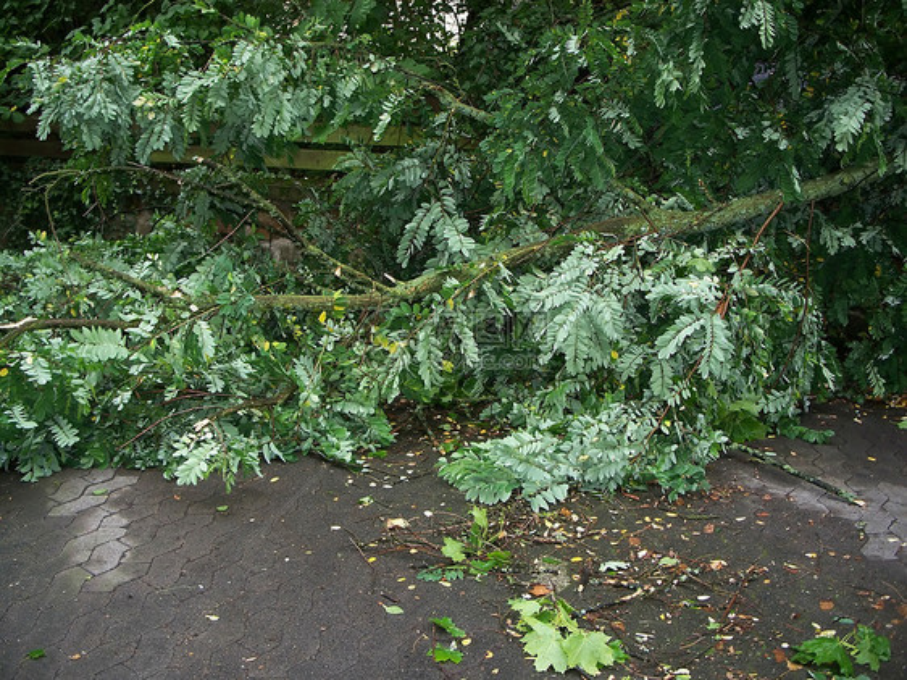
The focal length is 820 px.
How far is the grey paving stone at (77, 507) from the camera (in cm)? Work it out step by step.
Opposite edges: (50, 516), (105, 495)
True size ~ 26.8 cm
Size in the image = sqrt((105 - 50)**2 + (516 - 495)**2) = 59 px
Distance from the camera = focal length * true size / size in the image = 820 * 26.8 / 59 = 372.5 cm
